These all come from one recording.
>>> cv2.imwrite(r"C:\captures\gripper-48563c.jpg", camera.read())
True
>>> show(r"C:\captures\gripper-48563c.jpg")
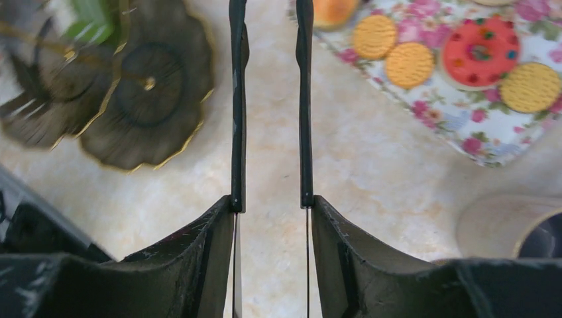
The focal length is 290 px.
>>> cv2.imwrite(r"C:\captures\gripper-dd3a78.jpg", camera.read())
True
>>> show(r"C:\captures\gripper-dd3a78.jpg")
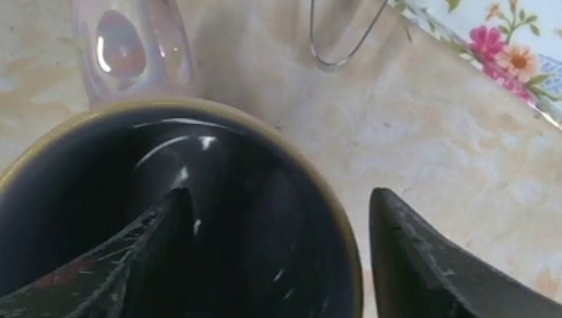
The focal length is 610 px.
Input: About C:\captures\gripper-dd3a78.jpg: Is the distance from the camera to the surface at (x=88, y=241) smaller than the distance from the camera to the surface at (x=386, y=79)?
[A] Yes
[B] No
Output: A
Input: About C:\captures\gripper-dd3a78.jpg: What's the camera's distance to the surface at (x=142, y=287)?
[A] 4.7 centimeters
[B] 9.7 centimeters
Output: B
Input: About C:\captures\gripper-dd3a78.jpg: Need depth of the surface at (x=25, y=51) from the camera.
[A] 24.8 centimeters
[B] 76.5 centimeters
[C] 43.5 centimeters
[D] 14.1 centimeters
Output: A
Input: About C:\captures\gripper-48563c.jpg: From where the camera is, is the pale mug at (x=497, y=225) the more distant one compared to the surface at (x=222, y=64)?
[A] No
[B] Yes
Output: A
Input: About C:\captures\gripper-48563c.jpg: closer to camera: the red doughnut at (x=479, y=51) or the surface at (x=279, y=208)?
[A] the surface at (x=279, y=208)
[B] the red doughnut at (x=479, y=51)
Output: B
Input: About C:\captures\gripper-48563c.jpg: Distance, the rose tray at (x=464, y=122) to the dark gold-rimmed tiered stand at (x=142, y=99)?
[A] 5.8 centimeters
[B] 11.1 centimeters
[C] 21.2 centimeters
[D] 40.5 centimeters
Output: D
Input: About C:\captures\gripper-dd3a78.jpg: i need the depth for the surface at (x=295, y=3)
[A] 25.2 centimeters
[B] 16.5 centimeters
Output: A
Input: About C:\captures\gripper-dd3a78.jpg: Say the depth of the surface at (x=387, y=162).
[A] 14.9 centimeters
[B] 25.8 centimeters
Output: B
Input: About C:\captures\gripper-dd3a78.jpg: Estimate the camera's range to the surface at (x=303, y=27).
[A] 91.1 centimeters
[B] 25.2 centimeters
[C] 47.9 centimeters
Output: B
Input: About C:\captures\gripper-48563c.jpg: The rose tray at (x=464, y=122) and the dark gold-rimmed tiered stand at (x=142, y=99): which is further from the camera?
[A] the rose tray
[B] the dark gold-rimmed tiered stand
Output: B
